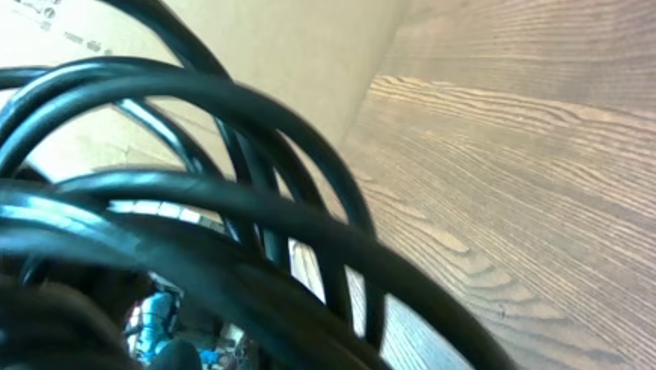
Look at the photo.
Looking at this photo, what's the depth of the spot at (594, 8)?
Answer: 47.1 cm, roughly.
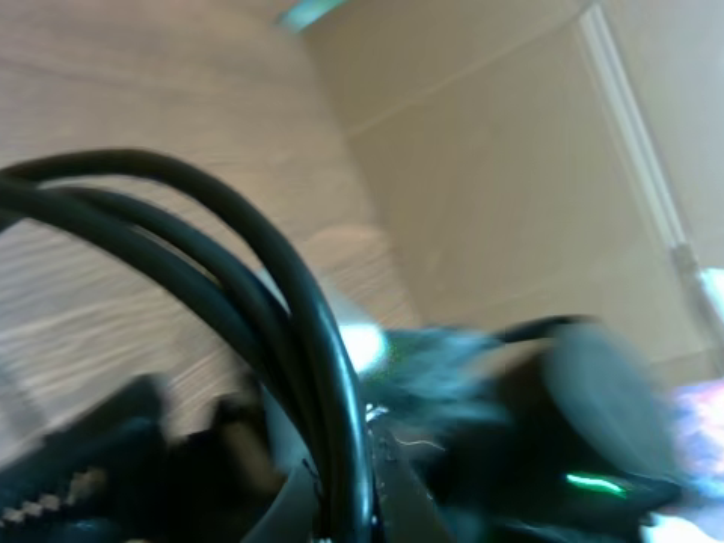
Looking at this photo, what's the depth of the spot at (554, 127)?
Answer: 77.8 cm, roughly.
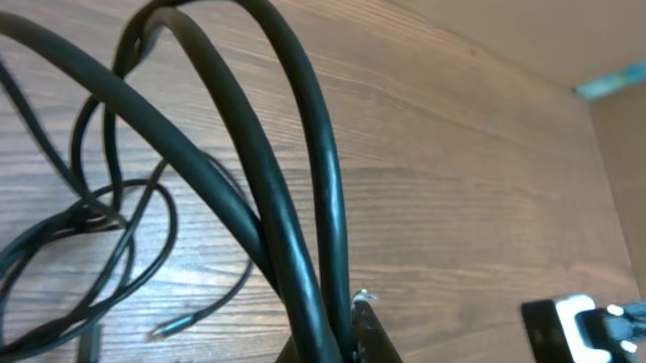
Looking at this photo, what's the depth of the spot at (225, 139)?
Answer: 38.0 cm, roughly.
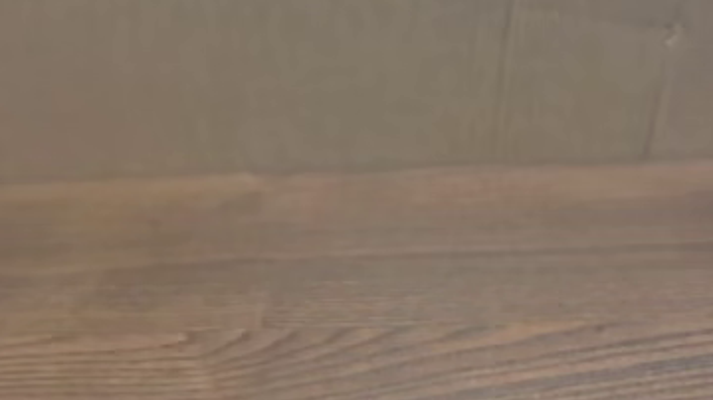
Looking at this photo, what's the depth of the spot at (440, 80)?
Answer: 59.6 cm, roughly.
